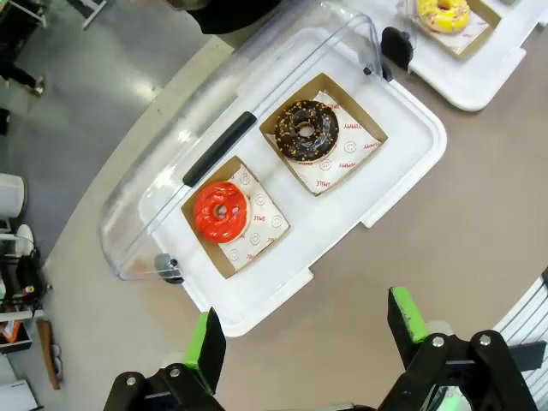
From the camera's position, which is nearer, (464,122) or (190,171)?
(190,171)

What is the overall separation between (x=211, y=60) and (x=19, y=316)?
7.387 feet

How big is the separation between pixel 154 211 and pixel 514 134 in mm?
504

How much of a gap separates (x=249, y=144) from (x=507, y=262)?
43.4 cm

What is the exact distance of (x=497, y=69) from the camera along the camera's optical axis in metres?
0.36

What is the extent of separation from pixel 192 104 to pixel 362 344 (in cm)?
39.0

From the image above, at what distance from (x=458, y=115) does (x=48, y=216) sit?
2554mm

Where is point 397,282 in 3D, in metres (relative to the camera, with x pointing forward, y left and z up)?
(0.403, -0.174, -0.101)

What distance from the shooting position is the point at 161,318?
1.709 feet

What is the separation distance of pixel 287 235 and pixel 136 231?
0.706ft

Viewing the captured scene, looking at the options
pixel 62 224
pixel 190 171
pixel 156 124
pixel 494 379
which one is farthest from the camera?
pixel 62 224

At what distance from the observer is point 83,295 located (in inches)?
60.22

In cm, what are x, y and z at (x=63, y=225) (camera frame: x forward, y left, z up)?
(187.1, 150.1, -11.4)

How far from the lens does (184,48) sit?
1.62m

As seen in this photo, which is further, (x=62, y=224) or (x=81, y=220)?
(x=62, y=224)

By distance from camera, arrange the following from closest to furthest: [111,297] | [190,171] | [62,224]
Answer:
[190,171] → [111,297] → [62,224]

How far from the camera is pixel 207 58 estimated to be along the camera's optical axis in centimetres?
154.4

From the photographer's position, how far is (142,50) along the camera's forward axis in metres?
1.74

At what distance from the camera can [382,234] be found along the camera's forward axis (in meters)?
0.41

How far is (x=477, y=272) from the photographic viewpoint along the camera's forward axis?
0.37 meters

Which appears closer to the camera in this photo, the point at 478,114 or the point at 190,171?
the point at 190,171

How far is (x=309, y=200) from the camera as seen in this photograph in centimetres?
44.5

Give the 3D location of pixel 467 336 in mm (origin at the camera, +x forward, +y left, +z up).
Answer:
(363, -281, -183)
